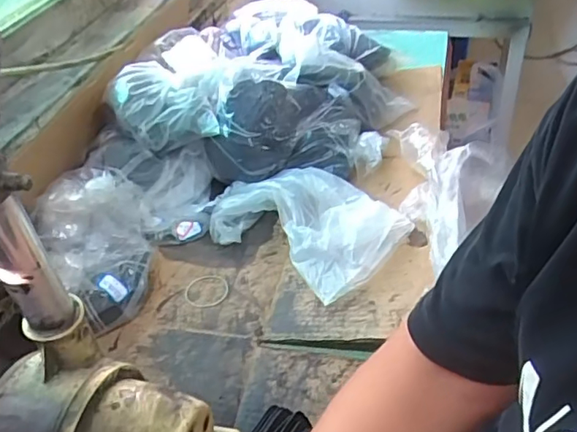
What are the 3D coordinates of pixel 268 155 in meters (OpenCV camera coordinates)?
(-0.029, -0.088, 0.809)

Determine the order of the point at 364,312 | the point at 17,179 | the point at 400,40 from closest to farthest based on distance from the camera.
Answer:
the point at 17,179, the point at 364,312, the point at 400,40

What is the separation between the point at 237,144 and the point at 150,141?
0.132 m

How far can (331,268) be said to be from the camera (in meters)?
0.668

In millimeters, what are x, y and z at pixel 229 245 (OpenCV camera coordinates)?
(-82, 41, 770)

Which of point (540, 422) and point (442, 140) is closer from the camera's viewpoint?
point (540, 422)

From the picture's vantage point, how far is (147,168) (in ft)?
2.659

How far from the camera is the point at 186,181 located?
84.3 cm

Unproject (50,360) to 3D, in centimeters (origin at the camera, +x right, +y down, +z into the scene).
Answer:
(-16.7, 10.1, 38.7)

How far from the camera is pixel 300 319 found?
65.3 cm

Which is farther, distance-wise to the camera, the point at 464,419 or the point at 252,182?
the point at 252,182

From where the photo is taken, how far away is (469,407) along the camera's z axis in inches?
15.30

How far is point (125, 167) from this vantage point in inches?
31.15

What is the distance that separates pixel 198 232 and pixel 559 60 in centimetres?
239.4

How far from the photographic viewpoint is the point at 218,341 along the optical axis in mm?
646

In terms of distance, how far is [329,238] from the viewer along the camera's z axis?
27.14 inches

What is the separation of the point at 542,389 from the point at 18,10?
36.34 inches

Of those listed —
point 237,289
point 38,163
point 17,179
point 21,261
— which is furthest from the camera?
point 38,163

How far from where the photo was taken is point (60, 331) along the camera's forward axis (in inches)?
14.60

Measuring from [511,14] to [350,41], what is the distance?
2.367 feet

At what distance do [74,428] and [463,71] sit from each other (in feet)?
6.337

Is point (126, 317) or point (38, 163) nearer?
point (126, 317)

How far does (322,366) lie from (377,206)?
8.91 inches
